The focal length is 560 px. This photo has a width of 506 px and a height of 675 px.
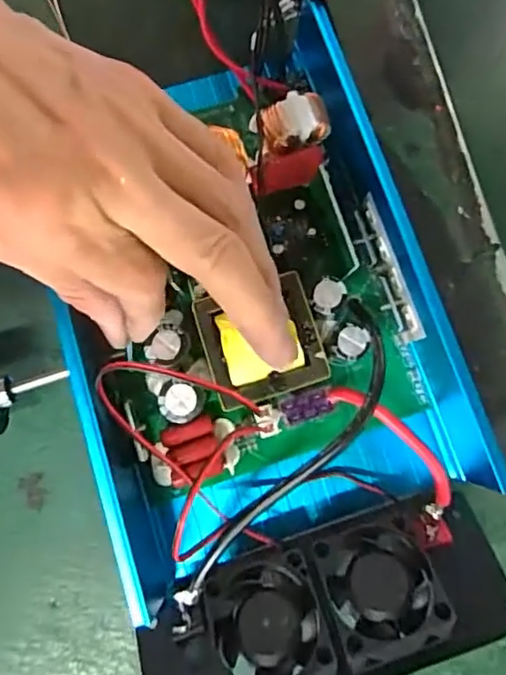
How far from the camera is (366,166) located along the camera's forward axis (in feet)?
0.80

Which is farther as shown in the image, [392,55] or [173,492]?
[392,55]

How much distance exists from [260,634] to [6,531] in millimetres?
122

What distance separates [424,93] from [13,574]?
0.982 ft

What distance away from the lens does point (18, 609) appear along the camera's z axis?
0.843 feet

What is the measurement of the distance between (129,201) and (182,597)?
0.16 m

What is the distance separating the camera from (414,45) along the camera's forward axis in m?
0.28

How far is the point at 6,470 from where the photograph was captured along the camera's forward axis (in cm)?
26.1

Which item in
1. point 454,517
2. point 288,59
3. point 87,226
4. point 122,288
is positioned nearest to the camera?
point 87,226

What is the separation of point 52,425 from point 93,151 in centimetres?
15.2

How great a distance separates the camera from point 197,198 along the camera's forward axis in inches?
6.64

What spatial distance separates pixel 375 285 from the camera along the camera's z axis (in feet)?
0.82

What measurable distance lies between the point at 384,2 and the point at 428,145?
0.08 m

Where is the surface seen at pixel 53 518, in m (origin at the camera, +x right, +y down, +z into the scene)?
(-0.088, 0.078, 0.260)

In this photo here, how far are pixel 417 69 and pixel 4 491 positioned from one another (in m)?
0.29

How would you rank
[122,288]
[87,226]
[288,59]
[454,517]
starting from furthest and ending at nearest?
[288,59], [454,517], [122,288], [87,226]

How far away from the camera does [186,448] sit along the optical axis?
23.2 centimetres

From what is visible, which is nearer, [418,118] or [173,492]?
[173,492]

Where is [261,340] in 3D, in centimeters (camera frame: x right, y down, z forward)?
(0.3, 0.0, 19.0)

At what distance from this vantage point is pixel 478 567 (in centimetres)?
22.7

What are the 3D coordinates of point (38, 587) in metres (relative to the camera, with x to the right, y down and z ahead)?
(-0.092, 0.106, 0.259)

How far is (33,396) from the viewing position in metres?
0.26

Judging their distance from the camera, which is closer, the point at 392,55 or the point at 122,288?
the point at 122,288
